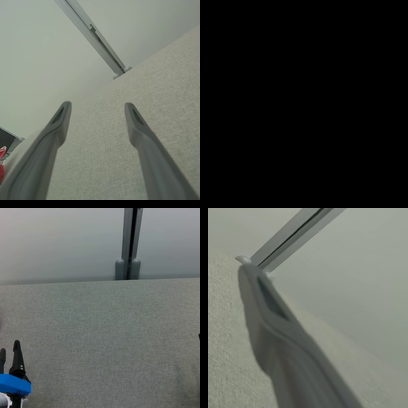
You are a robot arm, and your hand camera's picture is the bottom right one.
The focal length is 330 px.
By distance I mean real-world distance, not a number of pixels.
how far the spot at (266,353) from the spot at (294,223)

67.1 cm

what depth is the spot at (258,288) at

9.4 cm

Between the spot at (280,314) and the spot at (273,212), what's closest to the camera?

The spot at (280,314)

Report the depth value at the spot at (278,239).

74.7 cm

